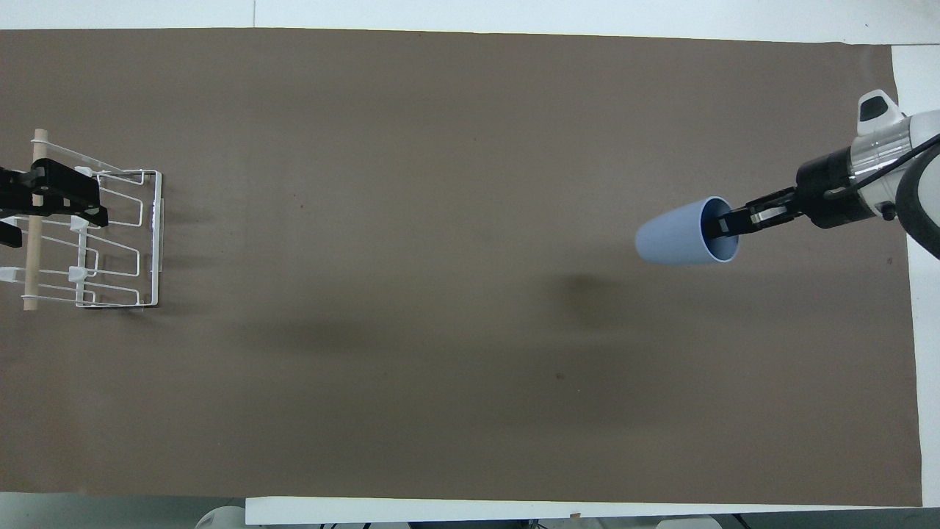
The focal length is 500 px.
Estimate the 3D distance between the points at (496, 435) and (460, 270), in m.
0.281
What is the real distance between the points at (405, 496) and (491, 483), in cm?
14.3
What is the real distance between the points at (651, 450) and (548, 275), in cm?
33.2
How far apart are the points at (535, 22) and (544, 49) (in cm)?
5.2
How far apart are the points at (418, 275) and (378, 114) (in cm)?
29.2
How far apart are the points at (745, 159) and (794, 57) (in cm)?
20.5
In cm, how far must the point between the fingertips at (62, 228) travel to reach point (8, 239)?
4.7
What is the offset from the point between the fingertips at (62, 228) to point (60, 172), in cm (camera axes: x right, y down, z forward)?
6.3, -4.5, -7.9
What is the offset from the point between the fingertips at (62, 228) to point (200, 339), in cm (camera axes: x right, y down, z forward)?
-1.8, 16.5, 30.6
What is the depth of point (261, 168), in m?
0.860
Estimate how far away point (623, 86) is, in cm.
88.3
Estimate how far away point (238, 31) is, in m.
0.886
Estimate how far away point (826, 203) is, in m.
0.493
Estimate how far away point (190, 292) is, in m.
0.840
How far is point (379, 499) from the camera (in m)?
0.817
